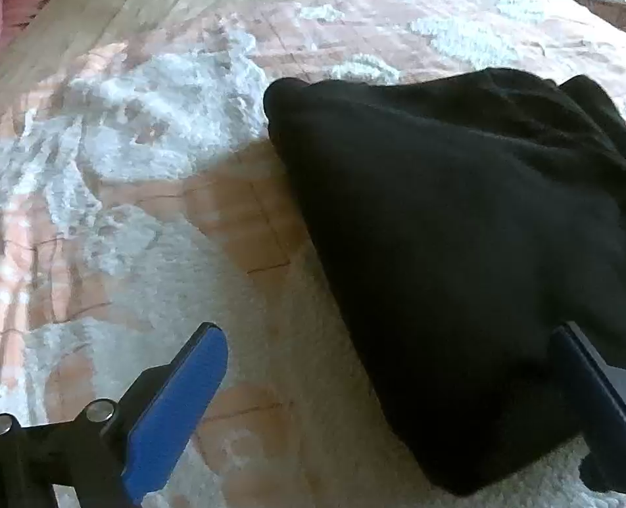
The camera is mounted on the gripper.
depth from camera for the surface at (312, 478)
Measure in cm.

Approx. 16 cm.

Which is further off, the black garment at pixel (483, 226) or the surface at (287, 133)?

The surface at (287, 133).

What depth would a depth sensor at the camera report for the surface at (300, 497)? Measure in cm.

Approx. 16 cm.

